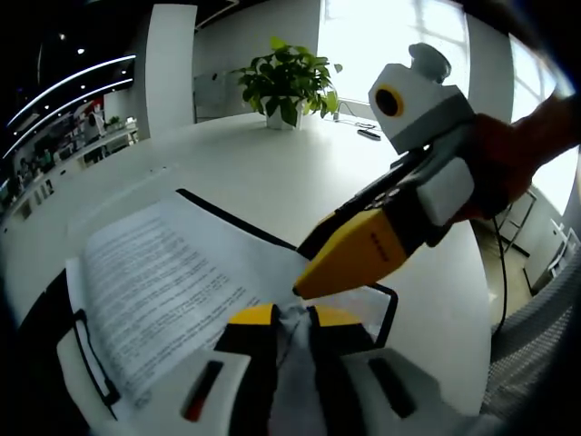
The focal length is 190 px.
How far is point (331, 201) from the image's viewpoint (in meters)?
0.26

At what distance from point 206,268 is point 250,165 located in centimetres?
24.5

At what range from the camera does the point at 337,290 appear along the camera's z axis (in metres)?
0.08

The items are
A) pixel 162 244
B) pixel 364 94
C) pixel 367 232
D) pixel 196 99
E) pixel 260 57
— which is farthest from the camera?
pixel 196 99

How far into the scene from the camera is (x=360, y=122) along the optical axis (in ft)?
3.67

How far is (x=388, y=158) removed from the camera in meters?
0.46

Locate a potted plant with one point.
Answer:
(290, 82)

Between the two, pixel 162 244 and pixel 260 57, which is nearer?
pixel 162 244

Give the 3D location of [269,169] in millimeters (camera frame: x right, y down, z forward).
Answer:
(-43, -87, 334)

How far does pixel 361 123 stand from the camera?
102.9cm

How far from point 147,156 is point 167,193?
333 mm

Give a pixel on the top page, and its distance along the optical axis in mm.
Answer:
(295,353), 93 mm

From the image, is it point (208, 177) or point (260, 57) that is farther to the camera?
point (260, 57)

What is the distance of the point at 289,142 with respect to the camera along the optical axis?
500 millimetres

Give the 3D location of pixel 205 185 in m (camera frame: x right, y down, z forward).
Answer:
(-0.137, -0.050, 0.276)

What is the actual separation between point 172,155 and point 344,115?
1390 millimetres

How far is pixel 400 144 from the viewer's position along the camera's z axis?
125 mm

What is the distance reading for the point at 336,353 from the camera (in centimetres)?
6.1

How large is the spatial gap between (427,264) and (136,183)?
0.50 m
